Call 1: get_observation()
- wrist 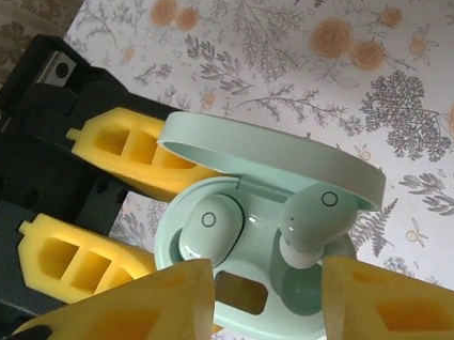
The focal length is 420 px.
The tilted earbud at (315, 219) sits 21 mm from the gripper's fingertips.
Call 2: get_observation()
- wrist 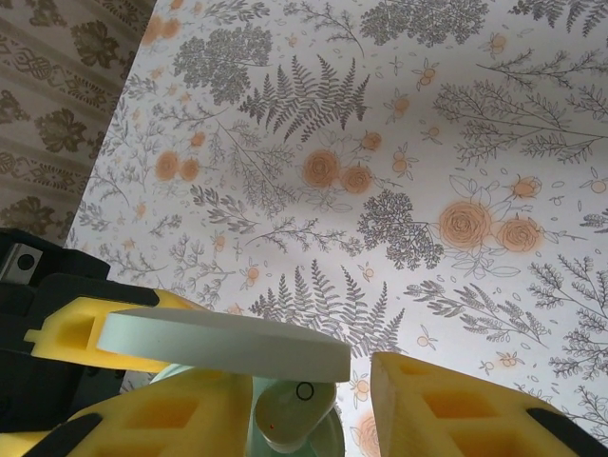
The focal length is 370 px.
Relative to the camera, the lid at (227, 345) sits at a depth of 72 mm.
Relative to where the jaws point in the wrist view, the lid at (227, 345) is 20 mm up.
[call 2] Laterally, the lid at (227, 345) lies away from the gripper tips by 17 mm to the left.
